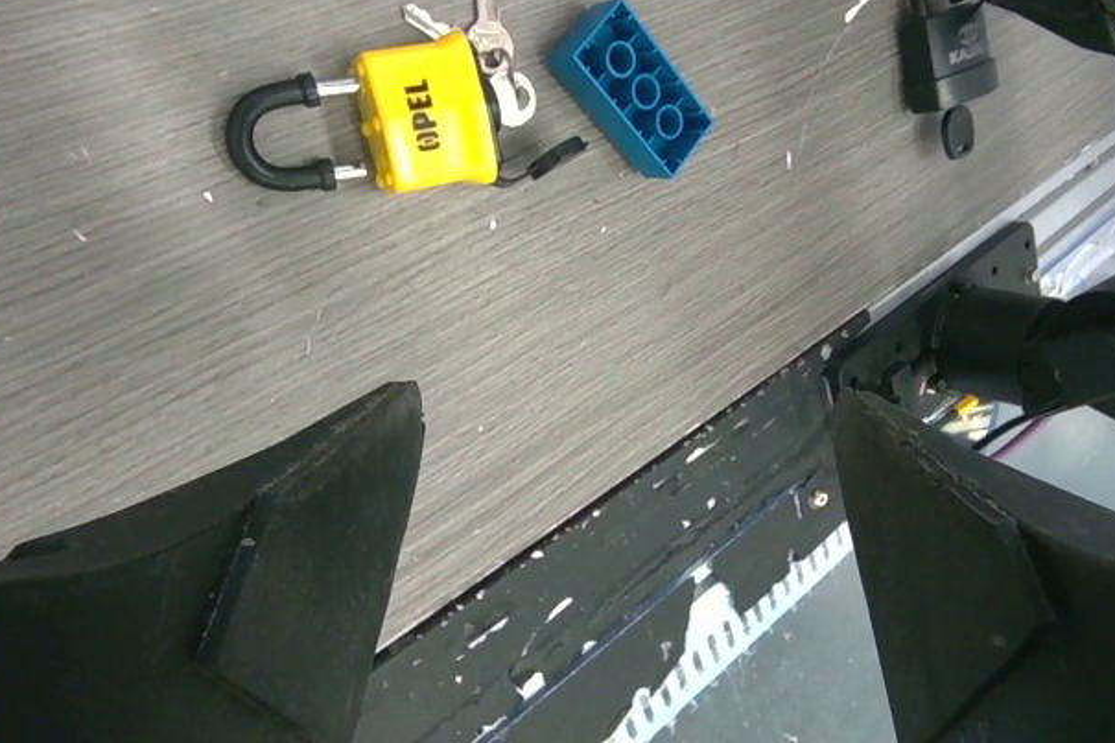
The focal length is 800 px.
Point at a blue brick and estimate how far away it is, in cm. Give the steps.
Pixel: (609, 65)
Opposite edges: (577, 24), (690, 156)
Apparent span = √((690 − 577)² + (156 − 24)²) = 174 px
Physical span ≈ 6.7 cm
Distance from the camera = focal length × physical span ÷ apparent span = 800 × 6.7 ÷ 174 = 30.8 cm
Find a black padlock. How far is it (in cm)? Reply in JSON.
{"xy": [946, 56], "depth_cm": 41.4}
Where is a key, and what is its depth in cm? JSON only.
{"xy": [500, 56], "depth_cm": 27.7}
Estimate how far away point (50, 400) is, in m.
0.222
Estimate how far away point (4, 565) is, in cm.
6.5
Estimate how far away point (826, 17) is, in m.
0.386
